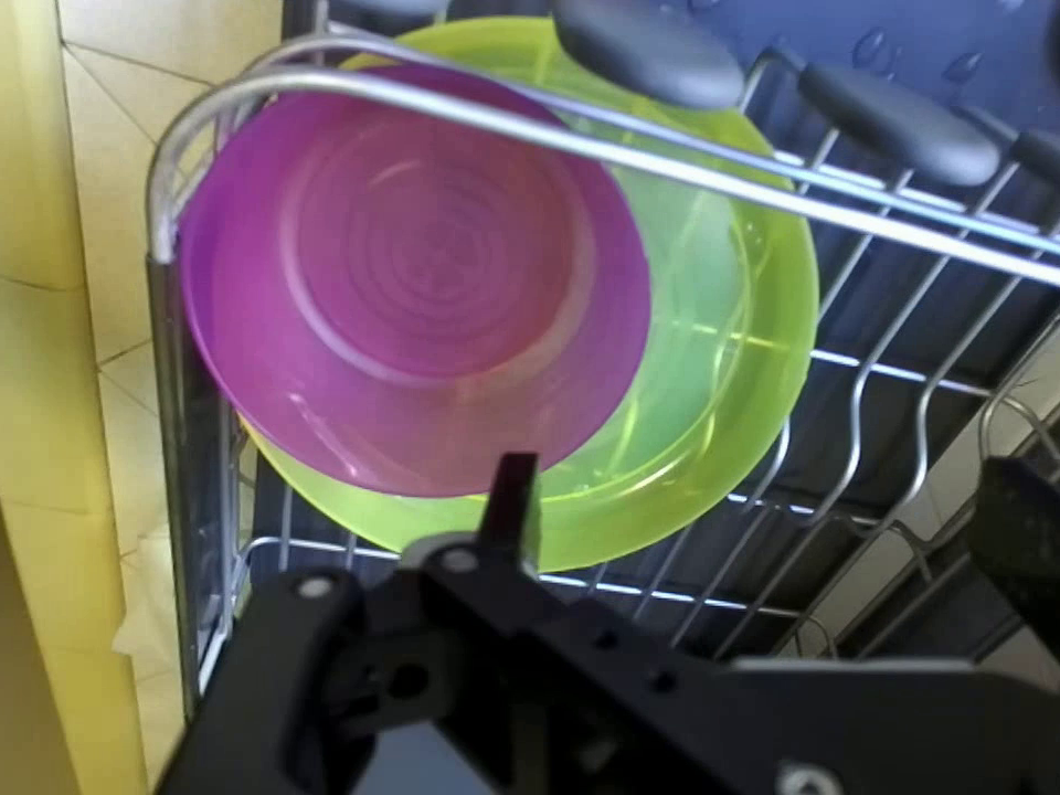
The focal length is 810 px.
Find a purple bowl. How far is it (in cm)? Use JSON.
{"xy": [416, 272], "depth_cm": 25.6}
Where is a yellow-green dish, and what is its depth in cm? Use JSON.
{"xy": [687, 437], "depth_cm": 29.5}
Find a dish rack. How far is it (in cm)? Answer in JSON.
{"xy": [211, 528], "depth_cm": 29.5}
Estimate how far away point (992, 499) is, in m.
0.153
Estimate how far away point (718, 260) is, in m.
0.267
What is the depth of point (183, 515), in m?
0.259
